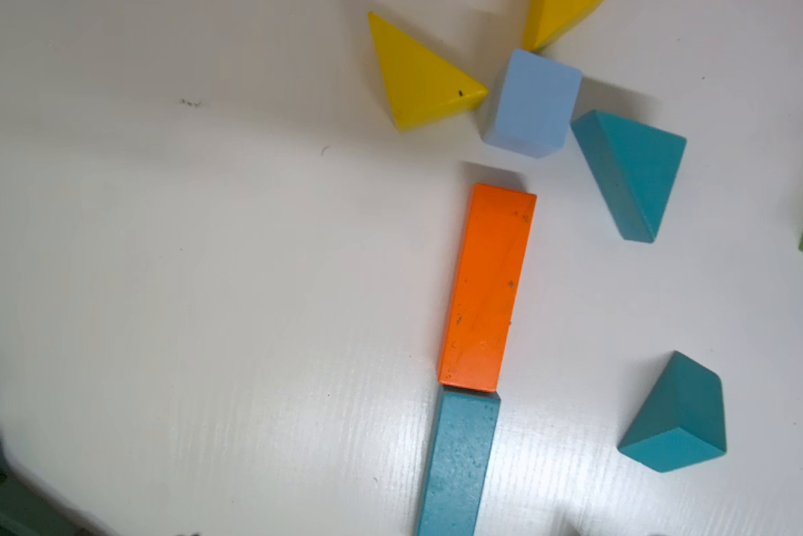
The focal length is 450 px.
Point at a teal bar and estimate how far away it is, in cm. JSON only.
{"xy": [454, 477], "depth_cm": 22.4}
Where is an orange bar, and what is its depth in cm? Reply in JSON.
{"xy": [488, 288], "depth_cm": 20.8}
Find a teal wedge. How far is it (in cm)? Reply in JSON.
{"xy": [631, 171], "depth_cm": 18.6}
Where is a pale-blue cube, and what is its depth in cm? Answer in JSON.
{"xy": [534, 101], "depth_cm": 17.9}
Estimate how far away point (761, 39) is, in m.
0.20
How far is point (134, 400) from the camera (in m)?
0.23
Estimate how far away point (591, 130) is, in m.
0.19
